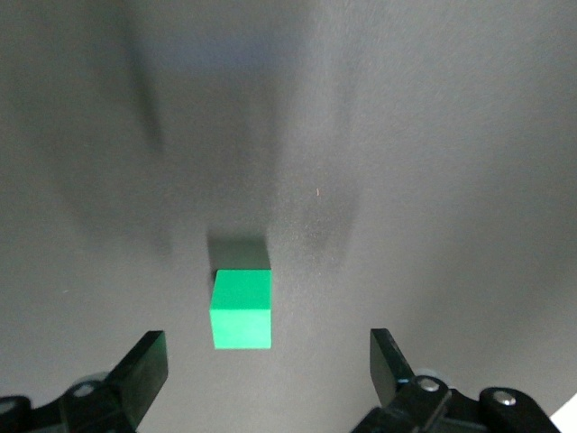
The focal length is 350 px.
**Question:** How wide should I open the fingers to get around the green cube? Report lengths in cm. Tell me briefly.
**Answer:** That'd be about 3.3 centimeters.

